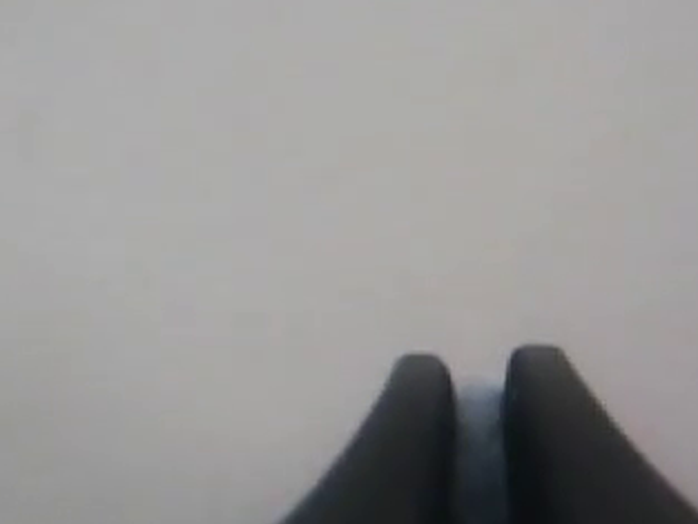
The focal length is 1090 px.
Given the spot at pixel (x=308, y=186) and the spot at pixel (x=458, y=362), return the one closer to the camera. Looks like the spot at pixel (x=458, y=362).
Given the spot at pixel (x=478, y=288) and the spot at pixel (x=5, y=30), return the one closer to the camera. Looks like the spot at pixel (x=478, y=288).
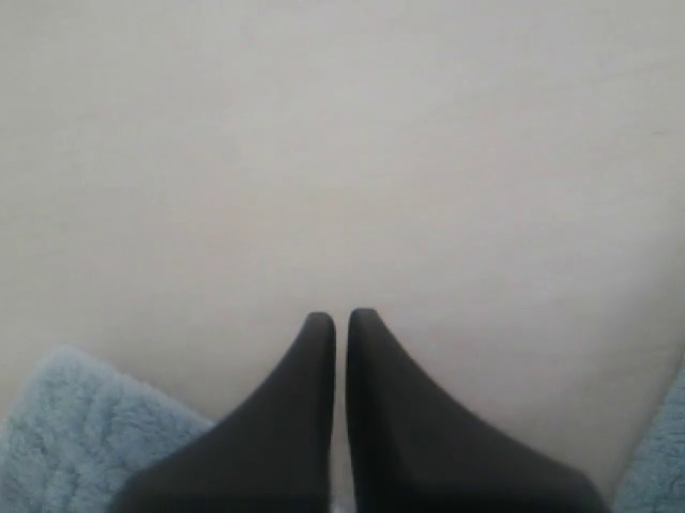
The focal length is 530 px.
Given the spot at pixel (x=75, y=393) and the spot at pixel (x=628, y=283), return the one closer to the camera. Looks like the spot at pixel (x=75, y=393).
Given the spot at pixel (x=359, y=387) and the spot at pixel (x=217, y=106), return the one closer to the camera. Looks like the spot at pixel (x=359, y=387).
